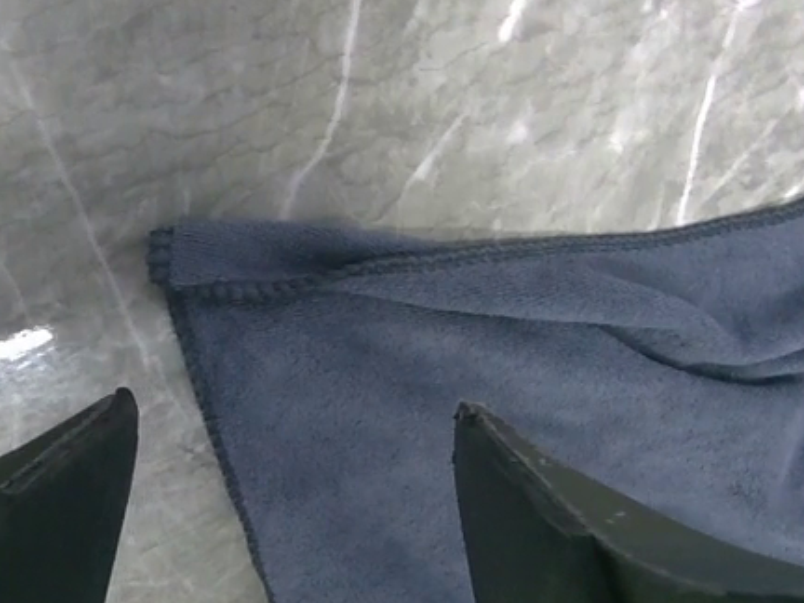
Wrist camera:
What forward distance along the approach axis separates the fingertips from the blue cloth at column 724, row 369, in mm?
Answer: The blue cloth at column 724, row 369 is 77 mm ahead.
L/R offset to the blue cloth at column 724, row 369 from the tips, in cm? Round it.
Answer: Roughly 15 cm to the right.
